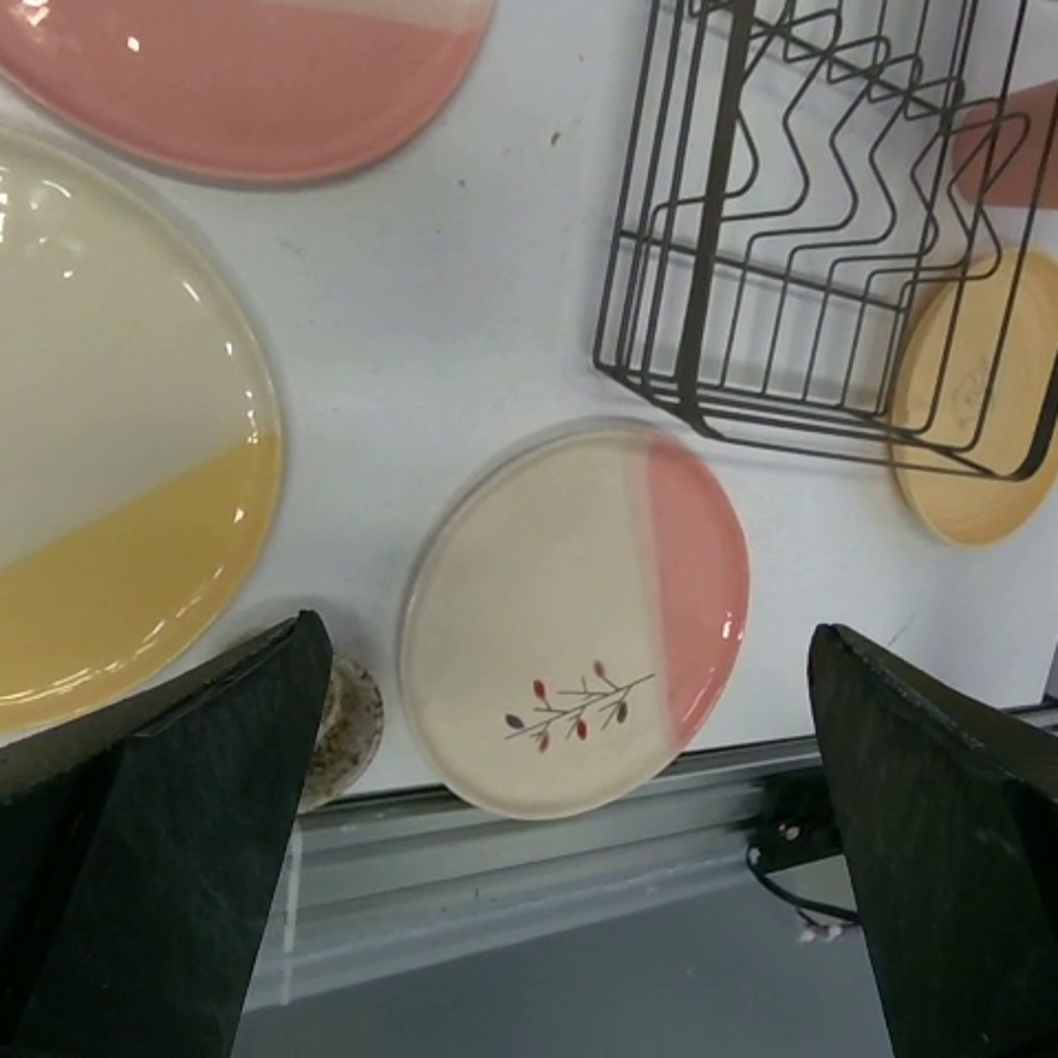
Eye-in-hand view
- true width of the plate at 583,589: 208 mm
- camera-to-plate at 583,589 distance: 445 mm
